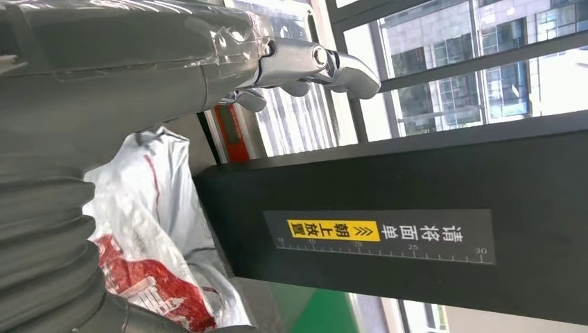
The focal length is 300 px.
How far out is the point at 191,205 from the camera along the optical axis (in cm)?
35.4

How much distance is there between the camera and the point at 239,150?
411mm
